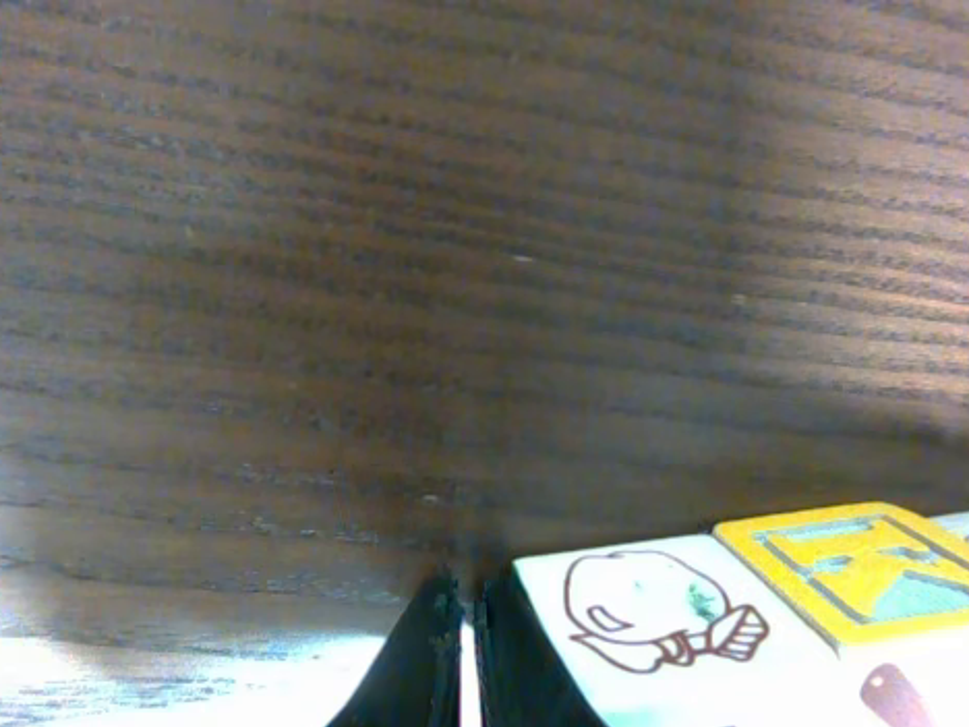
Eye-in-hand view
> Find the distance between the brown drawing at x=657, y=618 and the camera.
86 mm.
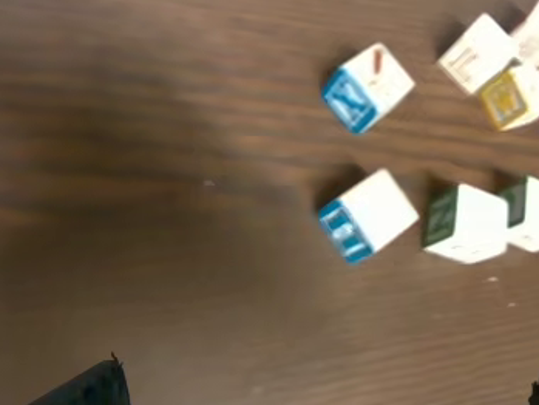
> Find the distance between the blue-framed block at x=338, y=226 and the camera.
240 mm.
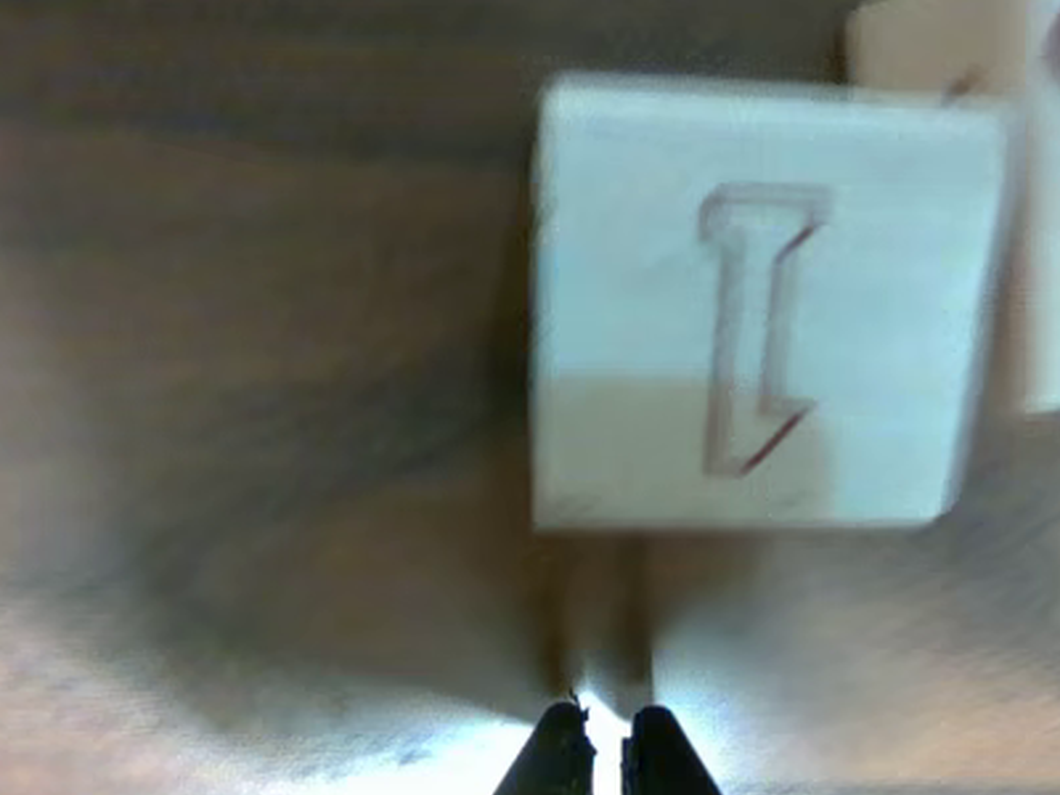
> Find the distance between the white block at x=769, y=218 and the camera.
54 mm.
